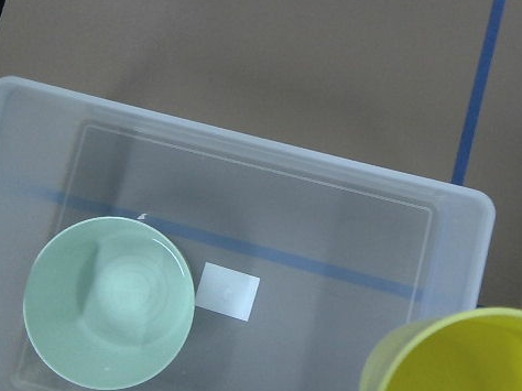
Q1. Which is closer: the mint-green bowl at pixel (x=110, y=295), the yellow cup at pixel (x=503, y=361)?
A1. yellow cup

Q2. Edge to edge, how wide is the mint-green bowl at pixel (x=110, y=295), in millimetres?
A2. 110

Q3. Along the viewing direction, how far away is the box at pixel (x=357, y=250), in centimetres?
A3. 38.0

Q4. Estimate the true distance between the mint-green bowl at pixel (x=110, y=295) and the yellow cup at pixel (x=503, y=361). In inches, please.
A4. 11.0

